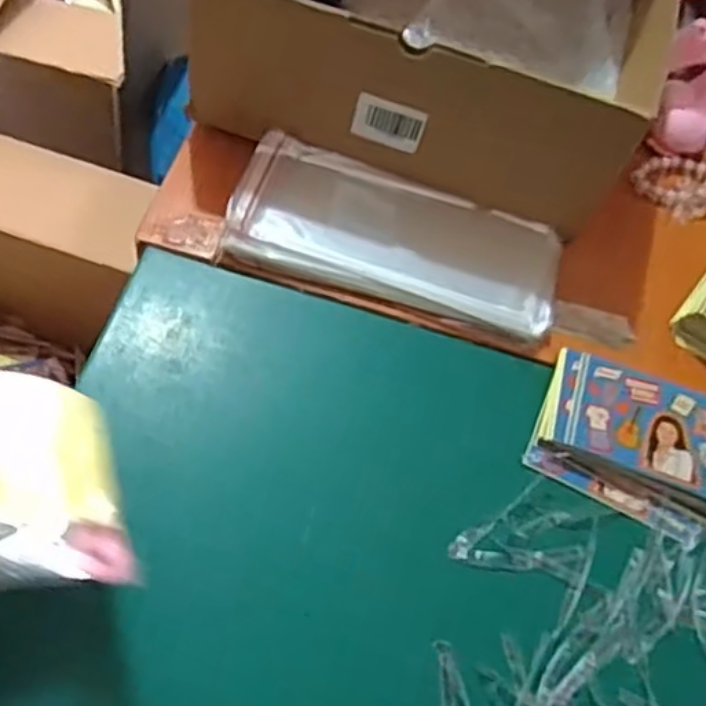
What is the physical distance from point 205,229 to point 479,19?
273mm

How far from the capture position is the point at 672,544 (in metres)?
0.409

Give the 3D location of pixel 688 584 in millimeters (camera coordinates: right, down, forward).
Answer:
(162, 113, 399)

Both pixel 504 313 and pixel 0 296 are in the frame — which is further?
pixel 0 296

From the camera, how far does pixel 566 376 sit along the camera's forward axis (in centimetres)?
43.8

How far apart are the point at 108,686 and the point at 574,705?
20.3cm

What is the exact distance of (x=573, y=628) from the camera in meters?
0.375

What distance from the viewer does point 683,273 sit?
1.669 ft

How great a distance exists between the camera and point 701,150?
56.2 centimetres

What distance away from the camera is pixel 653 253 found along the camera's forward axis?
51.8 centimetres

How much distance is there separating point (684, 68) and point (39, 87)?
735 millimetres

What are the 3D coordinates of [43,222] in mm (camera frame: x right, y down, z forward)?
(-344, -145, 851)

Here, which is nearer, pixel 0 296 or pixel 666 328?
pixel 666 328

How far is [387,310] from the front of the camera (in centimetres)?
45.6

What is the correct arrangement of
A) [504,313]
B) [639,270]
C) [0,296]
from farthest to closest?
[0,296], [639,270], [504,313]

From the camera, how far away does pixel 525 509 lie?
40.5 cm

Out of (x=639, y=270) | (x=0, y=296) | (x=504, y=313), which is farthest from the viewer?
(x=0, y=296)

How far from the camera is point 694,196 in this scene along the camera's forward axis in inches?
21.51

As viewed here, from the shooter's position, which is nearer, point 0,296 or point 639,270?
point 639,270

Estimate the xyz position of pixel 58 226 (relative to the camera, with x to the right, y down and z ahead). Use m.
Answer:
(-0.328, -0.140, 0.852)

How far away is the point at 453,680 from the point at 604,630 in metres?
0.079

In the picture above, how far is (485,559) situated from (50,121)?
2.860ft

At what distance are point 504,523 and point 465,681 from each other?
0.079m
